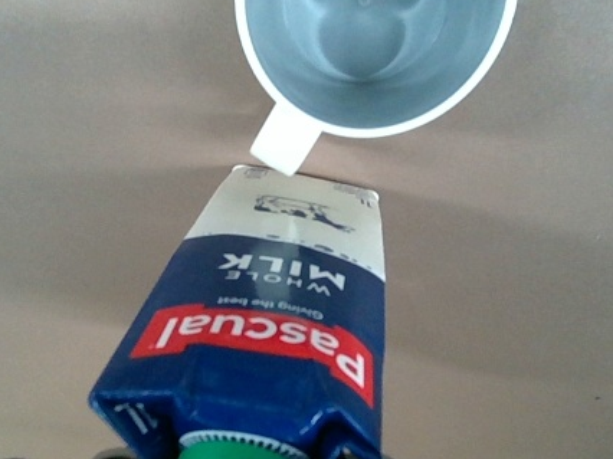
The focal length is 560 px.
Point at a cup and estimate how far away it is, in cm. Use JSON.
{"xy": [376, 7], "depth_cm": 24.2}
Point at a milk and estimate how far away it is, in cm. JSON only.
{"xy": [266, 346], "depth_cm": 12.3}
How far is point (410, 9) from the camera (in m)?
0.241
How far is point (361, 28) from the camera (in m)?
0.246
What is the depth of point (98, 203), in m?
0.295
